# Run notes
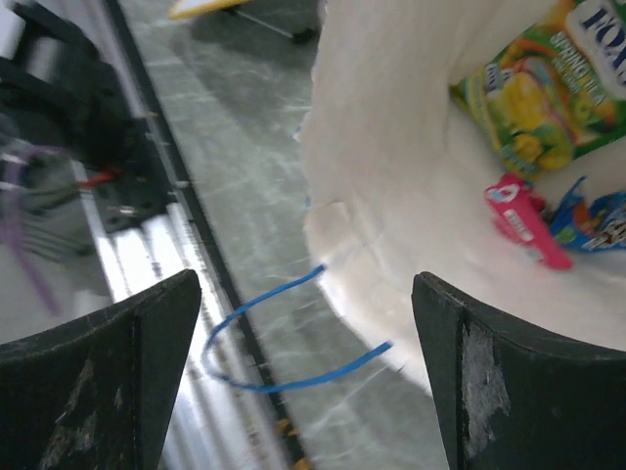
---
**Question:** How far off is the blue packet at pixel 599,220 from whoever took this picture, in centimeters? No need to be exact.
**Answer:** 32 centimetres

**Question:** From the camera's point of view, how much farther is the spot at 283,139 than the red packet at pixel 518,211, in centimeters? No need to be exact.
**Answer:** 8 centimetres

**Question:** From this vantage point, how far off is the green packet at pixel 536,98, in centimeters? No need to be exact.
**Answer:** 35 centimetres

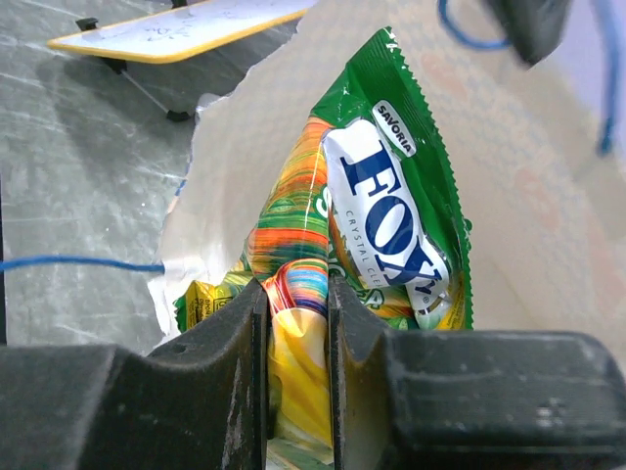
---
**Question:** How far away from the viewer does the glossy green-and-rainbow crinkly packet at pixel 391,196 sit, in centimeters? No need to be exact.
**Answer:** 14 centimetres

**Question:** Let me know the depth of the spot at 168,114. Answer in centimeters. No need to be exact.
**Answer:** 46 centimetres

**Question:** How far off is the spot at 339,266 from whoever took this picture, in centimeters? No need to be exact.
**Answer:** 14 centimetres

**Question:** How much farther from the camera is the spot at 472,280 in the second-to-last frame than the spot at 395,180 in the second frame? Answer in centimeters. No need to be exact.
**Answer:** 21 centimetres

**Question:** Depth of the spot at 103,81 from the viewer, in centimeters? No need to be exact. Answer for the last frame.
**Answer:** 46 centimetres

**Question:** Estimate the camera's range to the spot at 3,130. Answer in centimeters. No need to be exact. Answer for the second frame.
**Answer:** 38 centimetres

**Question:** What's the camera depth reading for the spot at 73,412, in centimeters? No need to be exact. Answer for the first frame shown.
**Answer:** 7 centimetres

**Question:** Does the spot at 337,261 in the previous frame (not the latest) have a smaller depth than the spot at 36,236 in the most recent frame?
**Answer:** Yes

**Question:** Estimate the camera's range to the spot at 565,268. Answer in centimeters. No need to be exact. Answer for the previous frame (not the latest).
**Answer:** 34 centimetres

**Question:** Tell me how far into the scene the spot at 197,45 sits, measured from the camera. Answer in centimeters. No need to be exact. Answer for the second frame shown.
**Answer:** 35 centimetres

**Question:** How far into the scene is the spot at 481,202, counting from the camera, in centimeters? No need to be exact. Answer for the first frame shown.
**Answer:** 37 centimetres

